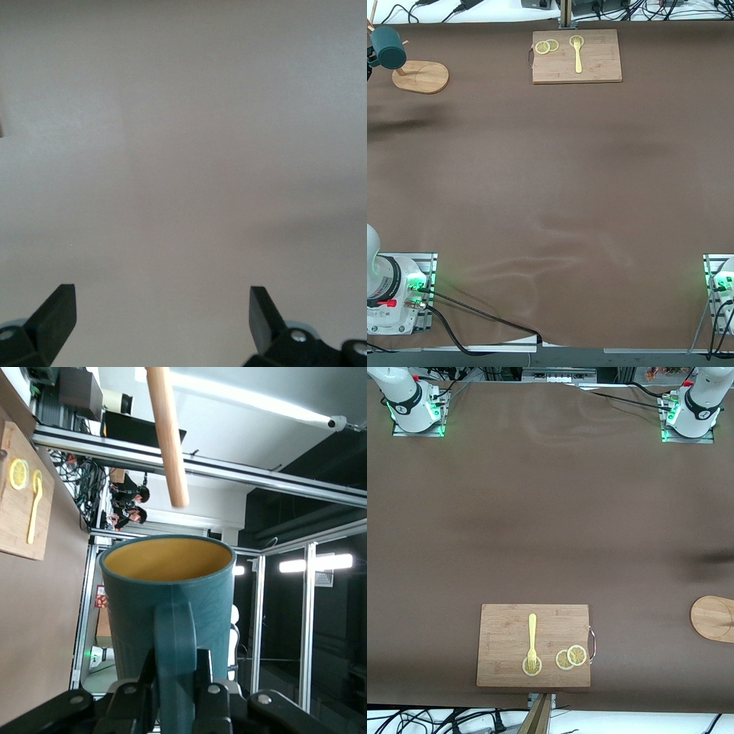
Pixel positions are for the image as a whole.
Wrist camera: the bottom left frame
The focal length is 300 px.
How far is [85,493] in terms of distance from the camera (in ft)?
4.730

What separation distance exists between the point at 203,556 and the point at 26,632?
0.806 metres

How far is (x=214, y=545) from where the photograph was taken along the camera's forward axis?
0.204m

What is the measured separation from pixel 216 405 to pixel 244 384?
44.0 cm

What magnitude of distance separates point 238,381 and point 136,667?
3499 mm

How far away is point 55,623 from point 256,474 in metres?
0.960

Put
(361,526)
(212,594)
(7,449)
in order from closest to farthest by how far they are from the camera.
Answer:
(212,594) < (7,449) < (361,526)

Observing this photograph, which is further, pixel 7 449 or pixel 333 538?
pixel 333 538

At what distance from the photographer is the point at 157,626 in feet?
0.450

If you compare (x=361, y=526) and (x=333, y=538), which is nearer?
(x=361, y=526)

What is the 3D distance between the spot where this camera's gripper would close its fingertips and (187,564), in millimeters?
75

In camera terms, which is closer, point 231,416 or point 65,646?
point 65,646

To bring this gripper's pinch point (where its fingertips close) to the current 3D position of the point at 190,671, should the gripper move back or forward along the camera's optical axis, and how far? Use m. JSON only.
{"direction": "back", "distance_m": 0.031}

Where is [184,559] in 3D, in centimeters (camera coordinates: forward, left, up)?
(21.5, -0.1, -0.6)

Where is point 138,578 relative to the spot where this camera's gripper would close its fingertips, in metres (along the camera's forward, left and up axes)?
(0.040, 0.028, 0.045)

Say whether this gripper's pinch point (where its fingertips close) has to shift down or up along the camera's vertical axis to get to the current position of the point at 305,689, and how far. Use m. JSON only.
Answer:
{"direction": "down", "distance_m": 0.643}

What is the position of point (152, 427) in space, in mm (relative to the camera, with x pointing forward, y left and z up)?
(1125, 116, 462)

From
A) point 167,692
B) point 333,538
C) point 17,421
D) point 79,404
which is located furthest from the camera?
point 333,538

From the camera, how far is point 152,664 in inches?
5.55

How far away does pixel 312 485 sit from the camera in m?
0.814

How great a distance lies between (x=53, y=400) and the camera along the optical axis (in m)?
0.717

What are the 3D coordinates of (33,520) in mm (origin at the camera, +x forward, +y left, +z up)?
(722, 356, 72)

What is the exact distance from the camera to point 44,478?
78.2 cm

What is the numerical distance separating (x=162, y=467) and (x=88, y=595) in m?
1.685

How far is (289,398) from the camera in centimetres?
323.4

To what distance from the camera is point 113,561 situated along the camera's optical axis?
18.5 centimetres

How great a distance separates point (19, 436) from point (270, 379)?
3.107 meters
